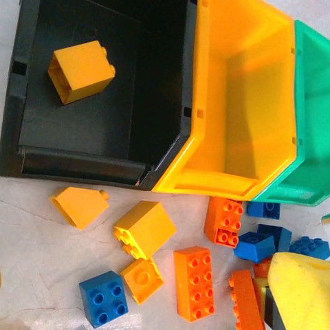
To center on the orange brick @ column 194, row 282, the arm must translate right.
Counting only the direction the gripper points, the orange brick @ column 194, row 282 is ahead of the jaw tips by 11.3 cm.
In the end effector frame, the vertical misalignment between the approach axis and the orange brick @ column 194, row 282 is 13.9 cm down.
